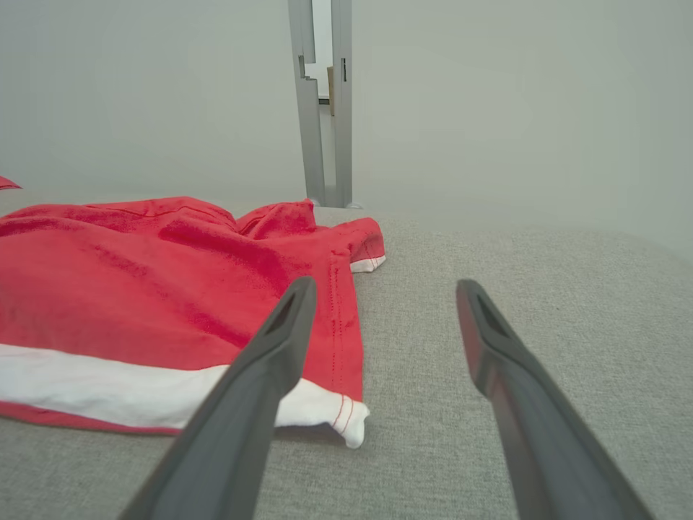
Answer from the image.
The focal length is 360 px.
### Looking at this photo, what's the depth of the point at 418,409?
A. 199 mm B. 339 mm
A

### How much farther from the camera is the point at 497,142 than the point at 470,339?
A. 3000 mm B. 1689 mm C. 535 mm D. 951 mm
C

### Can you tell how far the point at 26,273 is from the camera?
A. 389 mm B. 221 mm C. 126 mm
B

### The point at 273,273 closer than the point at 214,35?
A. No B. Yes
B

